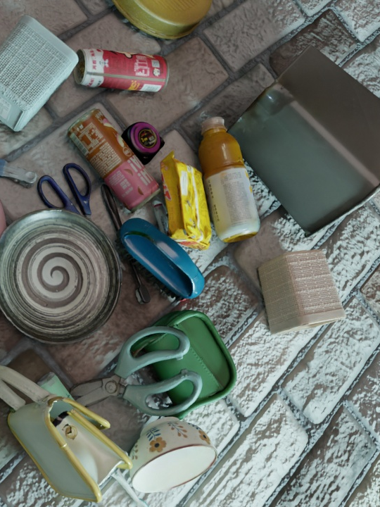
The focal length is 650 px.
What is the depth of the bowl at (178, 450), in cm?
82.1
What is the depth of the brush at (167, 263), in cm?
87.8
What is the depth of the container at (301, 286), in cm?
97.7
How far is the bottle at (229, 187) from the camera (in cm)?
97.8
